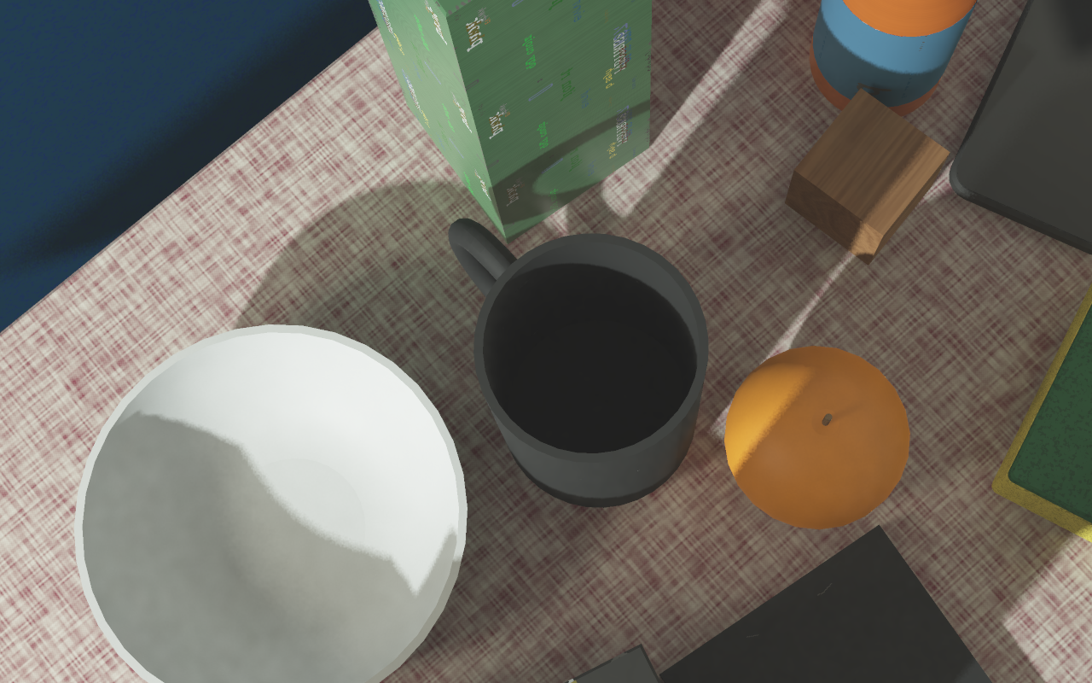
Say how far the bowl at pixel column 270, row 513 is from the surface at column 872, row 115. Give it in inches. 10.7
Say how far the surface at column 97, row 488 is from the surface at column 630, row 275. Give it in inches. 8.3
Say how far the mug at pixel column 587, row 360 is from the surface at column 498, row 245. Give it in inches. 3.9
